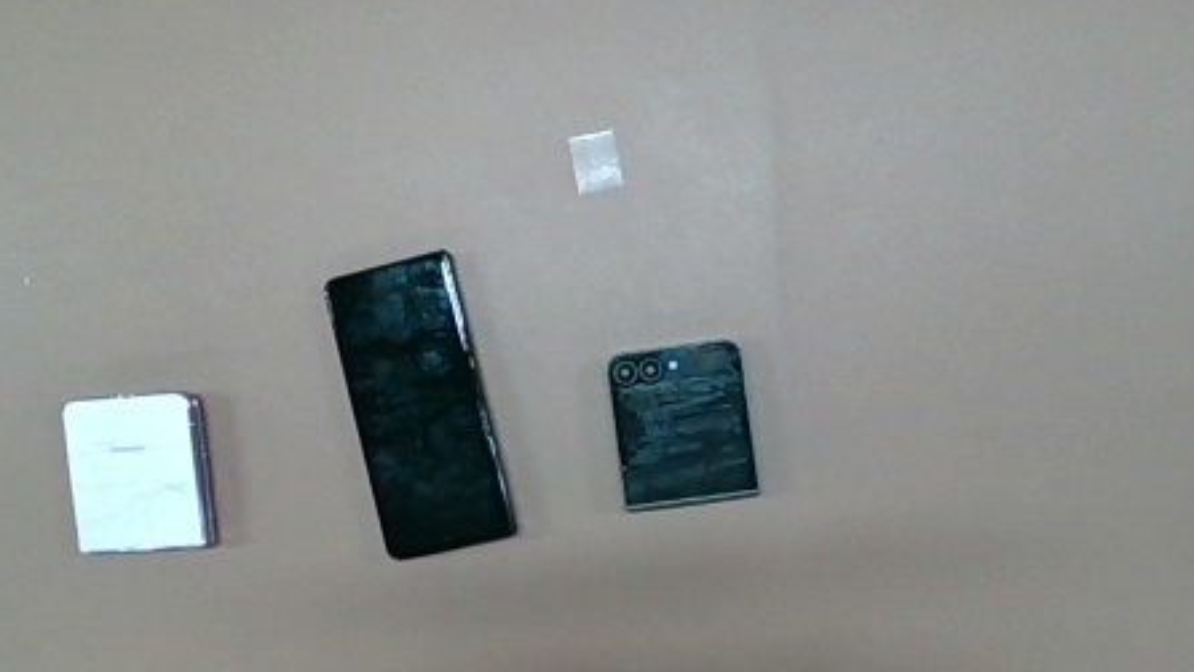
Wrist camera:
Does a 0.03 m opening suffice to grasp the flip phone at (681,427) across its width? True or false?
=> false
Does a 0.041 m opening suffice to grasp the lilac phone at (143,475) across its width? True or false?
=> false
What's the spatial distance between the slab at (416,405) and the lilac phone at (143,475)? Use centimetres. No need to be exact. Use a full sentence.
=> A straight line from the slab at (416,405) to the lilac phone at (143,475) would be 16 cm long.
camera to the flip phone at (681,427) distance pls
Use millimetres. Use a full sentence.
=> From the lens, the flip phone at (681,427) is about 551 mm away.
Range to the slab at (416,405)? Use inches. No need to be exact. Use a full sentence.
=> The depth of the slab at (416,405) is 22 in.
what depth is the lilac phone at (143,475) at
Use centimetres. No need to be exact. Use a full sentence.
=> Looking through the camera, the lilac phone at (143,475) is about 57 cm away.
